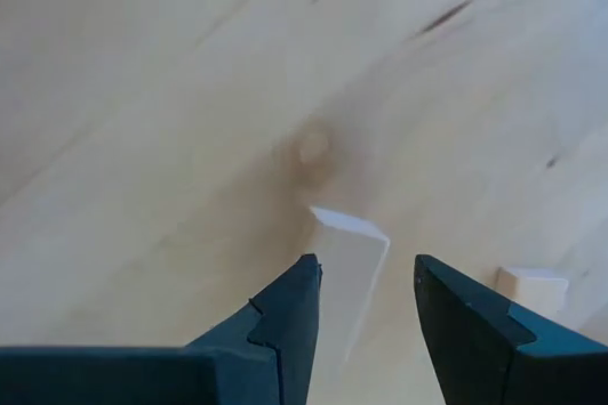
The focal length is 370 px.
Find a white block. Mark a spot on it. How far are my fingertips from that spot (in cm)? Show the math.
Where the fingertips would meet: at (361, 274), depth ≈ 11.0 cm
White block: at (530, 285), depth ≈ 18.9 cm
Ahead = object depth - fingertip depth = 18.9 - 11.0 = 7.9 cm
Right of the fingertips ≈ 9.4 cm
Down from the fingertips ≈ 2.0 cm
Distance = sqrt(ahead^2 + right^2 + down^2) = sqrt(7.9^2 + 9.4^2 + 2.0^2) = 12.4 cm
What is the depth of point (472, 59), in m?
0.165
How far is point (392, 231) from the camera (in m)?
0.175
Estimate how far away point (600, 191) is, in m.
0.201
